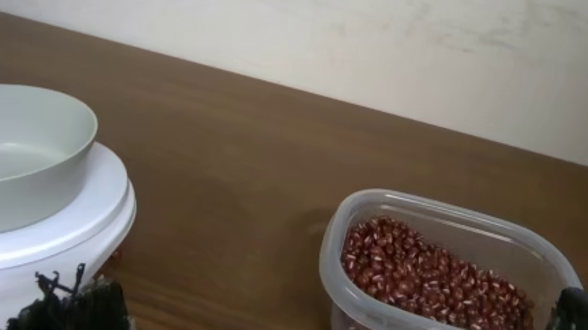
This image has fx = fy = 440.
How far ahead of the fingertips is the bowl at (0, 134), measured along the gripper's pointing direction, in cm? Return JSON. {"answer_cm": 21.5}
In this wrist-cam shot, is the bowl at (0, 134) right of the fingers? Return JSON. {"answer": false}
